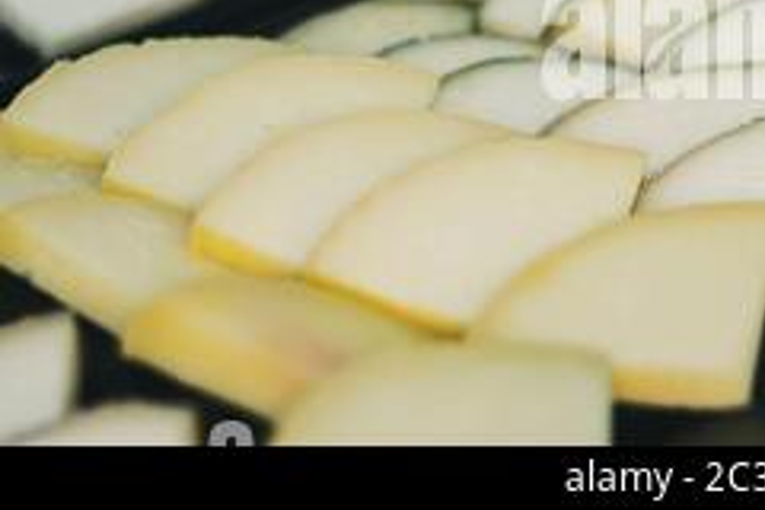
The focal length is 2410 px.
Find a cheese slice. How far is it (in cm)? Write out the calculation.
Position in the image: (473, 224)
Edge pixels: (320, 282), (642, 160)
Span in the image = √((642 − 320)² + (282 − 160)²) = 344 px
True span ≈ 6.3 cm
Distance from the camera = focal length × true span ÷ span in the image = 2410 × 6.3 ÷ 344 = 44.1 cm
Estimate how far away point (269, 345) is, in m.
0.41
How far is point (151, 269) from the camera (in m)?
0.44
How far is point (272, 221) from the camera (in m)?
0.45
